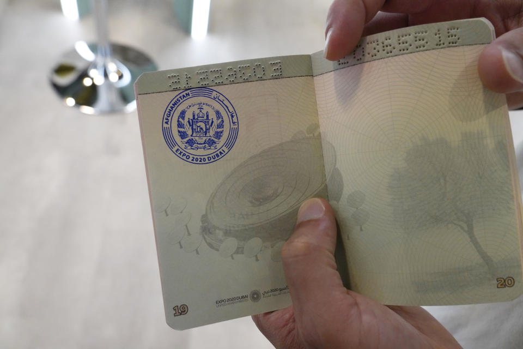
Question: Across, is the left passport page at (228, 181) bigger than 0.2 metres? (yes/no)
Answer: No.

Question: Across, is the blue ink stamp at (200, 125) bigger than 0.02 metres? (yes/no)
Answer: Yes.

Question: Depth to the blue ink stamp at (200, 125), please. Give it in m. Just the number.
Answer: 0.345

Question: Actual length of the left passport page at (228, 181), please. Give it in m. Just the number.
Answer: 0.129

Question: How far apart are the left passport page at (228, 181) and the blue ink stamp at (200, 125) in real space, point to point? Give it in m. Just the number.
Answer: 0.031

